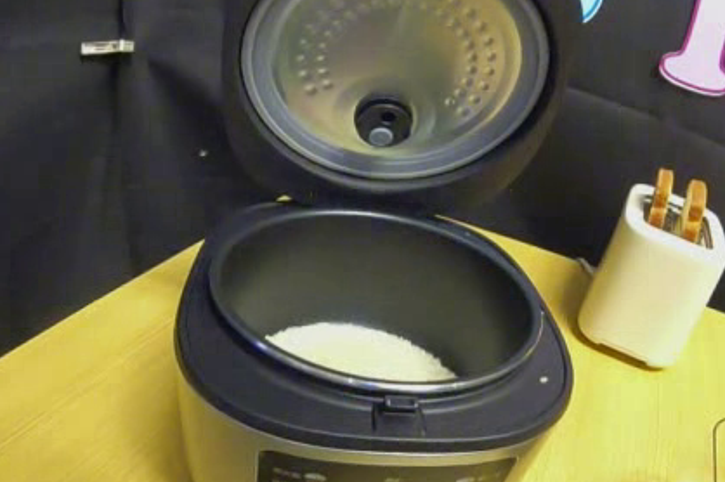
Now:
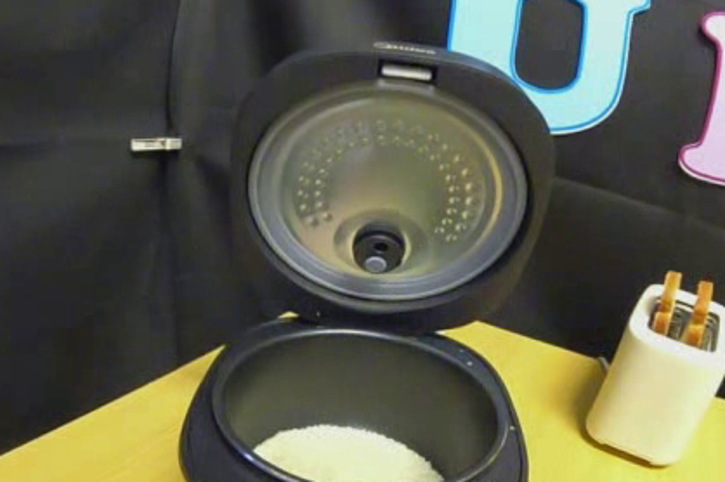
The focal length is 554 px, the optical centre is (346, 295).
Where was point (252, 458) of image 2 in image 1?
[270, 350]
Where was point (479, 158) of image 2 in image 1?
[501, 24]
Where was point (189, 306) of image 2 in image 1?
[144, 216]
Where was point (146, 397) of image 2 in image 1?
[106, 310]
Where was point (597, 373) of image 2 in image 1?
[581, 274]
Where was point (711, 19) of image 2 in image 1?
out of view
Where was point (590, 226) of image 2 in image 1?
[571, 122]
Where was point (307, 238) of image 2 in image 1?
[305, 110]
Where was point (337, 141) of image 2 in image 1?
[346, 0]
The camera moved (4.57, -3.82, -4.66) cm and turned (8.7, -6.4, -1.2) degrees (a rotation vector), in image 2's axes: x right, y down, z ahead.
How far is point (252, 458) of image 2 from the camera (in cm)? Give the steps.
In image 1: (270, 350)
Lens distortion: too large to triangulate
Depth ~ 30.1 cm
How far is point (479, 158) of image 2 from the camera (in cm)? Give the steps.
In image 1: (501, 24)
Lens distortion: too large to triangulate
Depth ~ 36.6 cm
